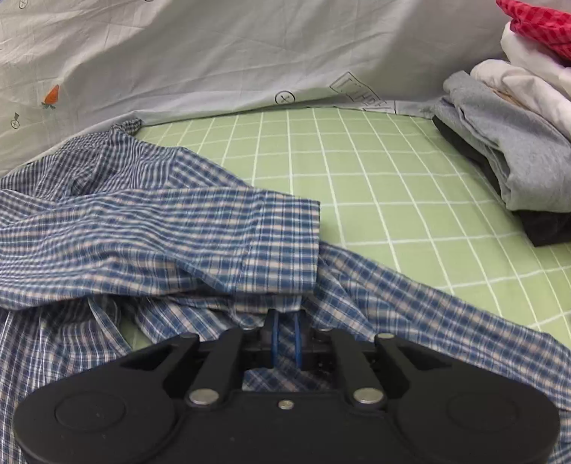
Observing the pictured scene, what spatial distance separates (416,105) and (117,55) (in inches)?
19.15

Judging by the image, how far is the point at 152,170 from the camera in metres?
0.280

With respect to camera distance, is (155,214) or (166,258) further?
(155,214)

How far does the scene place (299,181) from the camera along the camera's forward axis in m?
0.270

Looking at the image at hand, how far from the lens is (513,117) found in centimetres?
18.3

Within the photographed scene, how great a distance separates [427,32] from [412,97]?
11.4cm

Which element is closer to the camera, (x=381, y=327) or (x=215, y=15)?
(x=381, y=327)

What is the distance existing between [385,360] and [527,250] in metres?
0.230

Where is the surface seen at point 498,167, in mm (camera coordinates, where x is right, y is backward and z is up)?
(206, -210, 66)

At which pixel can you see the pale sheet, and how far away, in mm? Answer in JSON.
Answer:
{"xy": [207, 42], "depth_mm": 344}

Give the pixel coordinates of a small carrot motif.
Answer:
(51, 95)

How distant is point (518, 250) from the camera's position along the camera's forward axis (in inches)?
7.50

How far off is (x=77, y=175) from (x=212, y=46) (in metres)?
0.270

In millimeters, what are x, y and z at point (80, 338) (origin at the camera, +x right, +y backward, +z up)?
(-151, -154, -76)

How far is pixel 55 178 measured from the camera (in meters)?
0.312

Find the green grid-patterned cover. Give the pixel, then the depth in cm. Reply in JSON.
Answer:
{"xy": [396, 196], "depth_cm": 24.7}

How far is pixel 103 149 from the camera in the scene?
0.324m

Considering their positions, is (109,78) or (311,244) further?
(109,78)

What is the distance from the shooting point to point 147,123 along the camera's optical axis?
412 mm

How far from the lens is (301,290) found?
0.137m
